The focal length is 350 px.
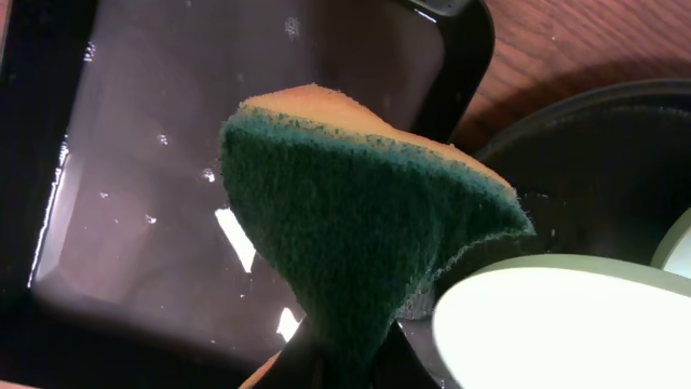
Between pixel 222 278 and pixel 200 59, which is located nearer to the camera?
pixel 200 59

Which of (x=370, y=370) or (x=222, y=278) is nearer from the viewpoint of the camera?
(x=370, y=370)

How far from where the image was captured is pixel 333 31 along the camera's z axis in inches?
7.30

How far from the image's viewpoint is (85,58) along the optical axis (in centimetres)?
17.5

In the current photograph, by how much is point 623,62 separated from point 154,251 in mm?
306

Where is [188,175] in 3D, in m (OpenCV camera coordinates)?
(-0.092, -0.011, 0.201)

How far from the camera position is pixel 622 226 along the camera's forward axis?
242 millimetres

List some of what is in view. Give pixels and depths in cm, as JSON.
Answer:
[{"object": "sponge", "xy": [356, 216], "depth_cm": 6.5}]

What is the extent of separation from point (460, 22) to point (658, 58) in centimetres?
13.7

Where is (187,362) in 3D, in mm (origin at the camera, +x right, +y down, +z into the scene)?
(-110, 114, 238)

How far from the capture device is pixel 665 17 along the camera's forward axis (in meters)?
0.203

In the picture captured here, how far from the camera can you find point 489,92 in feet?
0.676

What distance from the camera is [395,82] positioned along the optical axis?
0.647 ft

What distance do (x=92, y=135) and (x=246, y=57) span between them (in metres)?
0.094

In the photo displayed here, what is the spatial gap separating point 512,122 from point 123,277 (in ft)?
0.847

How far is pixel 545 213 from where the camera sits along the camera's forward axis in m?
0.232

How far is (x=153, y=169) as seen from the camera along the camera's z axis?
198mm

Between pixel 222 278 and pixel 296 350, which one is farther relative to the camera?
pixel 222 278
